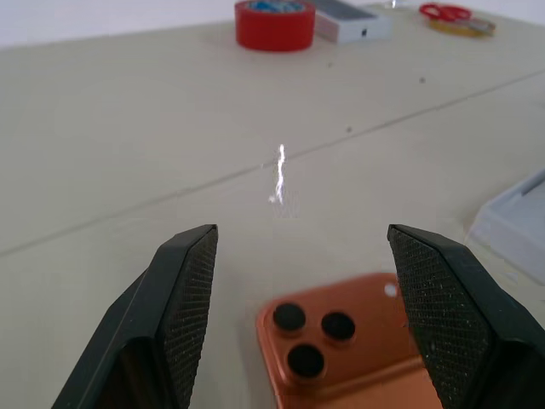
> What distance is point (x=444, y=297) from the camera at (cm)? Tell me briefly.
Relative to the camera, point (x=444, y=297) sits at a depth of 7.2 cm.
> What distance is point (x=278, y=331) from the camera at (cm)? Tell me briefly.
Relative to the camera, point (x=278, y=331) sits at a depth of 13.4 cm.
> What distance is point (x=298, y=56) from the camera at (cm)? Tell me briefly.
Relative to the camera, point (x=298, y=56) sits at a depth of 42.7 cm.
> What distance is point (x=482, y=310) from the camera at (cm)? Tell me briefly.
Relative to the camera, point (x=482, y=310) sits at a depth of 6.1 cm.
> What distance is point (x=513, y=184) from the camera at (cm)? Tell me briefly.
Relative to the camera, point (x=513, y=184) sits at a depth of 22.7 cm.
